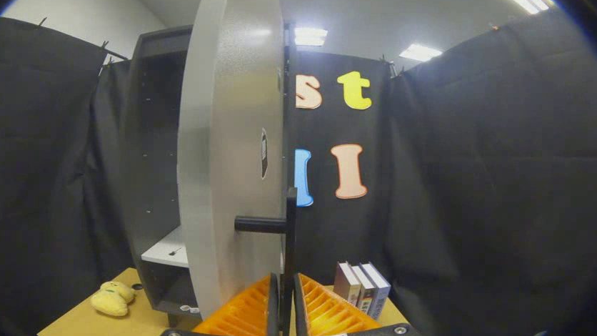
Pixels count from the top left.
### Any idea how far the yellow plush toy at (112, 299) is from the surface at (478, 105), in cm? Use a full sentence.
Measured in 3D, the distance from the yellow plush toy at (112, 299) to the surface at (478, 105) is 149 centimeters.

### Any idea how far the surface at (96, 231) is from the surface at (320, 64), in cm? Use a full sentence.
Measured in 3D, the distance from the surface at (96, 231) to the surface at (320, 64) is 160 centimeters.

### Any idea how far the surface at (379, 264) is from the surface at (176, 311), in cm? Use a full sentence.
Measured in 3D, the distance from the surface at (379, 264) to the surface at (176, 311) is 100 centimeters.

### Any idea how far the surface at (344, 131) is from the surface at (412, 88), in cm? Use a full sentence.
Measured in 3D, the distance from the surface at (344, 131) to the surface at (412, 88) is 47 centimeters.

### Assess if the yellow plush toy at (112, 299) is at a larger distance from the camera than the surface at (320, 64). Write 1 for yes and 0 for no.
0

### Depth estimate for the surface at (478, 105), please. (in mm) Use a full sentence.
The distance from the camera to the surface at (478, 105) is 666 millimeters.

